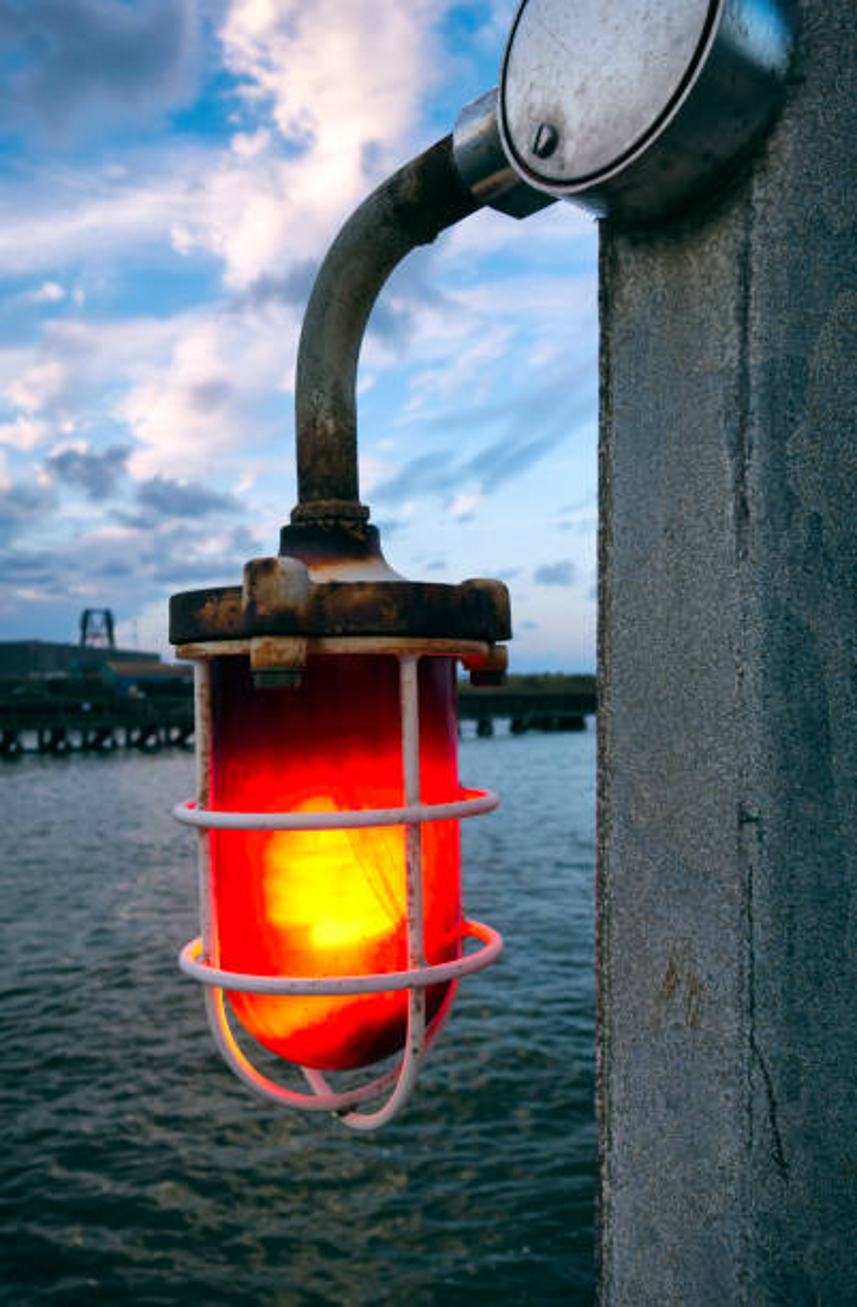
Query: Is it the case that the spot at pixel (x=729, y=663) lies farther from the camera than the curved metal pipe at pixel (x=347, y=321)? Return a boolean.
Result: False
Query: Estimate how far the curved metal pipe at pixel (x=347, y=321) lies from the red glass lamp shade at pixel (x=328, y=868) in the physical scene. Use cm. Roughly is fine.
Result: Around 24 centimetres.
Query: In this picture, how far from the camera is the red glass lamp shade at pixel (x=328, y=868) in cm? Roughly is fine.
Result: Around 52 centimetres.
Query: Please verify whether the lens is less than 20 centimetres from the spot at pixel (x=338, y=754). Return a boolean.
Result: False
